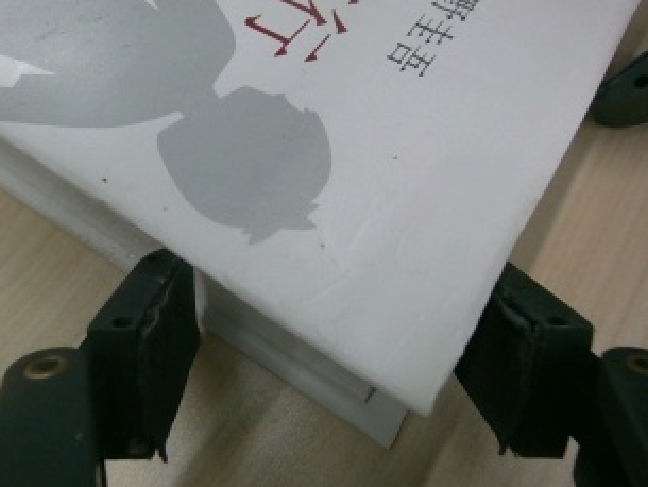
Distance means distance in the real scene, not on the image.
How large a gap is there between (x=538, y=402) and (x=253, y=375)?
0.062m

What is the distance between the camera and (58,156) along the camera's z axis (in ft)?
0.281

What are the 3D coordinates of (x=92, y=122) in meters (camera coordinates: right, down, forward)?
(-0.047, -0.025, 0.089)

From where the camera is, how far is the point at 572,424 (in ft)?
0.240

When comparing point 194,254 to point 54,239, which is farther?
point 54,239

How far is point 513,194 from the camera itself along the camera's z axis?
8.6 centimetres

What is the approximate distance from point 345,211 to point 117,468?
0.231ft

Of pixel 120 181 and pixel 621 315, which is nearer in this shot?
pixel 120 181

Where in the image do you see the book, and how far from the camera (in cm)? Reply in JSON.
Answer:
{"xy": [302, 152], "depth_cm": 8.8}

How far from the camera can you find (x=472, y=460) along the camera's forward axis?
0.104m

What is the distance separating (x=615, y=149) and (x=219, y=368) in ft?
0.419

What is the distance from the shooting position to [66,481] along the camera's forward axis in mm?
44

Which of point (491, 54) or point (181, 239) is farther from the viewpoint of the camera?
point (491, 54)

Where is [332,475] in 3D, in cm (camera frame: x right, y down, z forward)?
(0.2, 5.1, 10.1)

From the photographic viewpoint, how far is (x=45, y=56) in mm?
95

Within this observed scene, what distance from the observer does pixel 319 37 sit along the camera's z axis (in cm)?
10.0

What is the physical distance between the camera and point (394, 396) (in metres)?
0.070

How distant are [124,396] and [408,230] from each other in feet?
0.176
